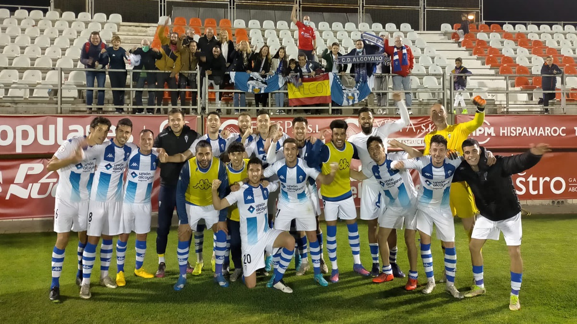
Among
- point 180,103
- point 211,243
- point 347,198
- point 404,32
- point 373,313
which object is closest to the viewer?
point 373,313

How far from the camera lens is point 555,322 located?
4062mm

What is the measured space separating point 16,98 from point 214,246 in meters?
8.60

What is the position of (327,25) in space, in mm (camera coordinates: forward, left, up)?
(17203, -1670, 5891)

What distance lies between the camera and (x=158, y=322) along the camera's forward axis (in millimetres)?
4129

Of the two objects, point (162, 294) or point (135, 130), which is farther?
point (135, 130)

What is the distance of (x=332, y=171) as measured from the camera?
5.00 metres

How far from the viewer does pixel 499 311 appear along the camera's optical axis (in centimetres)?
435

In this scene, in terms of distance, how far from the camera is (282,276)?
5148 mm

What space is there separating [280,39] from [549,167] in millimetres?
10412

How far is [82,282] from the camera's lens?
5.00m

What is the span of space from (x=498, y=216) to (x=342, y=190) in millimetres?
1927

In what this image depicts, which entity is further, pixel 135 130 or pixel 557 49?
pixel 557 49

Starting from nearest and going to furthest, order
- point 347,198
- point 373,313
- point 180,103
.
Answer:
point 373,313 → point 347,198 → point 180,103

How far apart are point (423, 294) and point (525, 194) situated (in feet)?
21.2

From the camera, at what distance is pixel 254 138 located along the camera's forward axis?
6.12 metres

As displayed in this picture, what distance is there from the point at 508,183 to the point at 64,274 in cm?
600

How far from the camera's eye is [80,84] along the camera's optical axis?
435 inches

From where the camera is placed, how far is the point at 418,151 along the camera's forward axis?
213 inches

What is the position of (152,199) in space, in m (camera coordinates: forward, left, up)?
(8.85, 3.03, -0.84)

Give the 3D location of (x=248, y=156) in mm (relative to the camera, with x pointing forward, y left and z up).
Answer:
(6020, 599, 87)

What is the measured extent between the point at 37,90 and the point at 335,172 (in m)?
9.70
